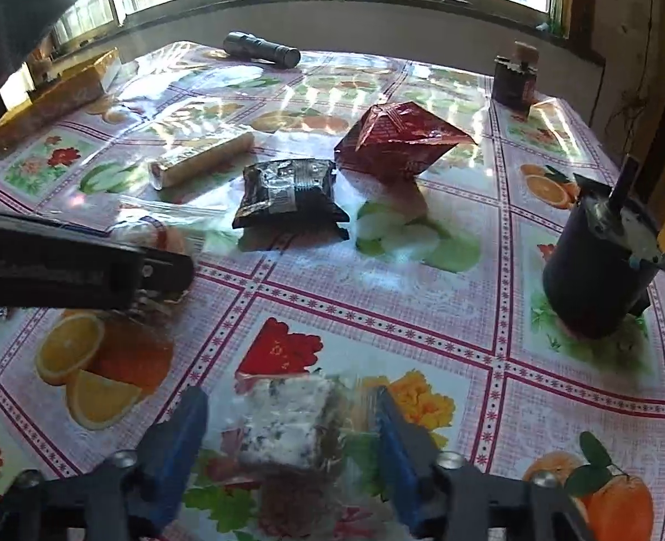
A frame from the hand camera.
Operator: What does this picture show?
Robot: A table with a shiny fruit-and-flower tablecloth holds several wrapped snacks, a flashlight and other small items, with black gripper fingers in the foreground and windows behind.
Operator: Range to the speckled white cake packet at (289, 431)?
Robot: Roughly 0.088 metres
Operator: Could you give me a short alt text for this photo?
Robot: Robot gripper fingers on either side of a clear-wrapped, speckled white snack on a fruit-patterned tablecloth.
